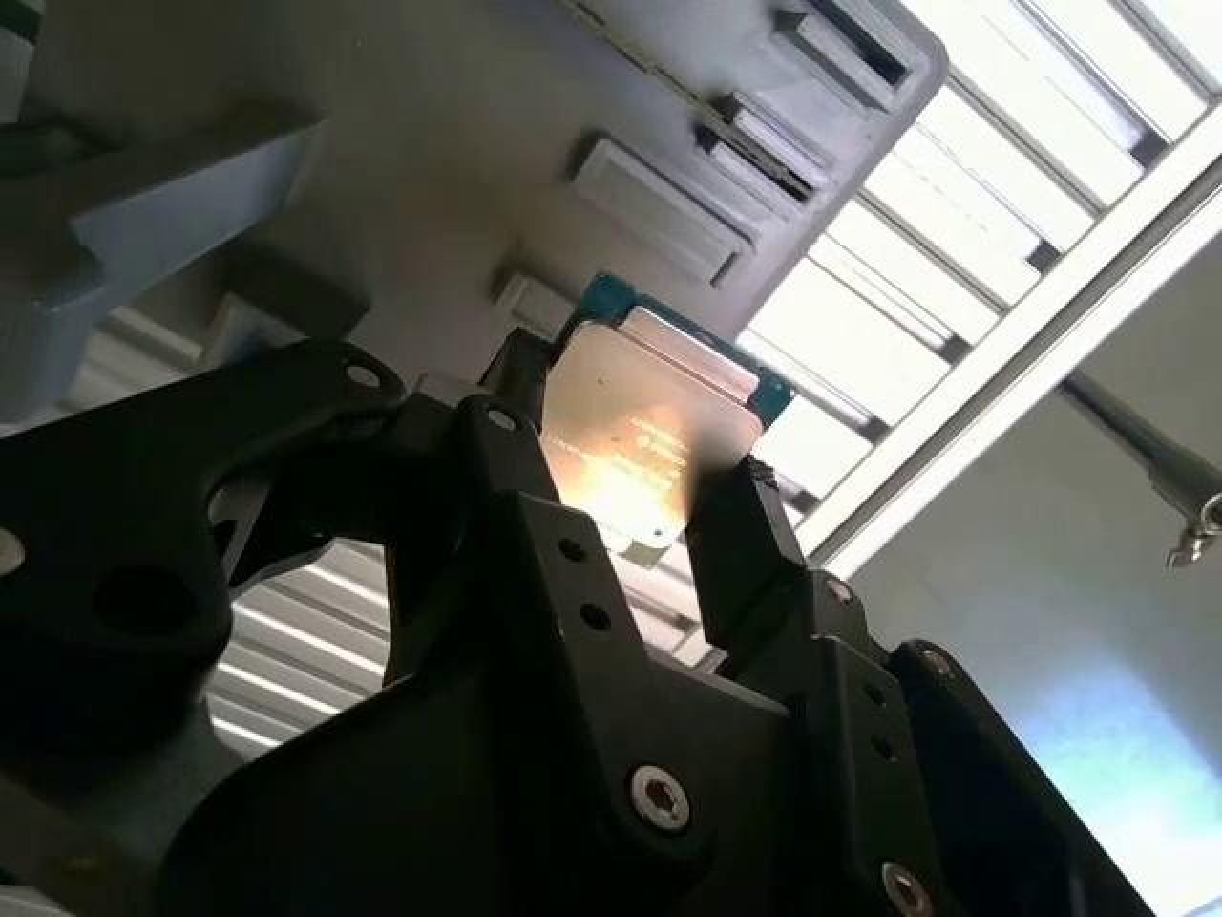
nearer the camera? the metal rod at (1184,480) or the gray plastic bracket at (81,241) The gray plastic bracket
